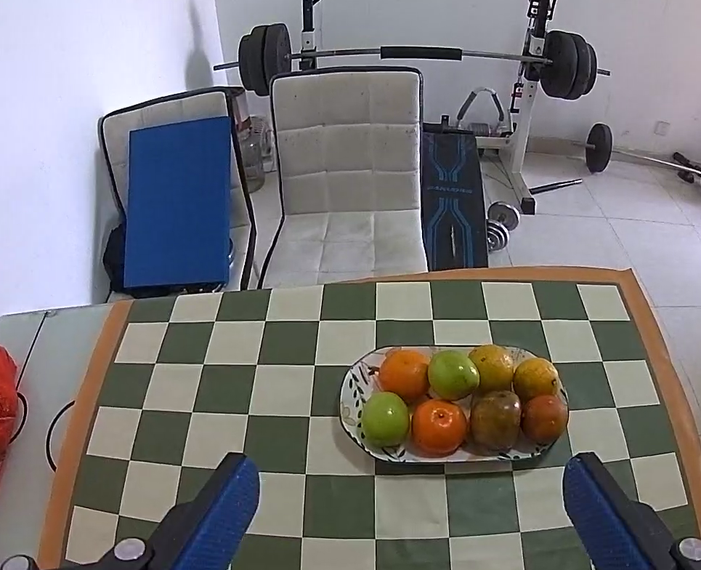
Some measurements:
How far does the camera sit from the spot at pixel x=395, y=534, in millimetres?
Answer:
419 millimetres
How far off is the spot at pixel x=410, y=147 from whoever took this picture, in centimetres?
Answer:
115.7 centimetres
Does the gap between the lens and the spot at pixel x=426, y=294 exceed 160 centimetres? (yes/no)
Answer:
no
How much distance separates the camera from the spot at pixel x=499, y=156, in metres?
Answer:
2.273 metres
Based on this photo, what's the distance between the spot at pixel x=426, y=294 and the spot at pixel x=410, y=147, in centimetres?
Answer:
63.7 centimetres
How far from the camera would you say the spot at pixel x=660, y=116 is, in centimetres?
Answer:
207.6 centimetres
